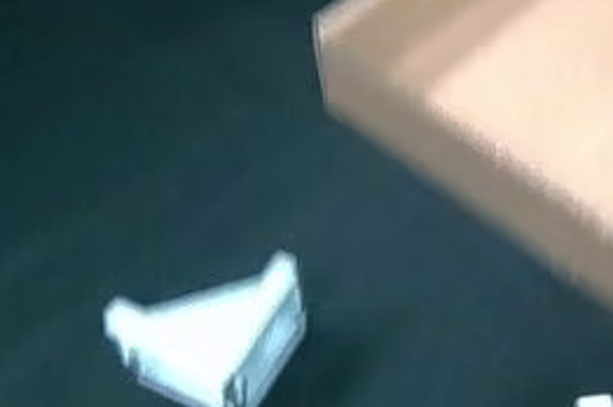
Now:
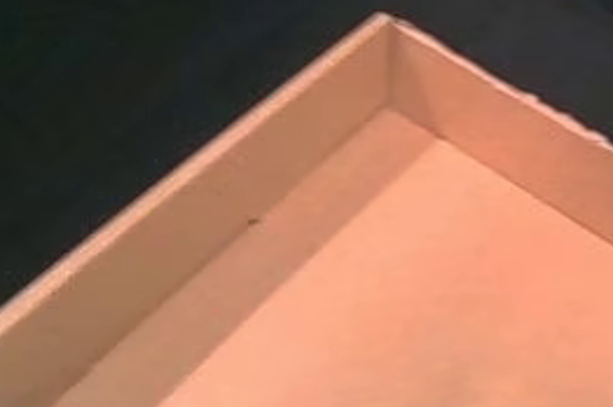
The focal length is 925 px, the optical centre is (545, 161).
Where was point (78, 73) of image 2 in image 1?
out of view
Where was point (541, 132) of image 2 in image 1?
out of view
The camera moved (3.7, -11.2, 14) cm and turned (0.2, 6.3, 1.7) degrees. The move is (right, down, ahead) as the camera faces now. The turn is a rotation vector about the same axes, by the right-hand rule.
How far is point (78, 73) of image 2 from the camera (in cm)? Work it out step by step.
In image 1: out of view, so can't triangulate
Depth by eye ≈ 31.0 cm
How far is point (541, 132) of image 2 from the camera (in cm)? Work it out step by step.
In image 1: out of view, so can't triangulate
Depth by eye ≈ 29.0 cm
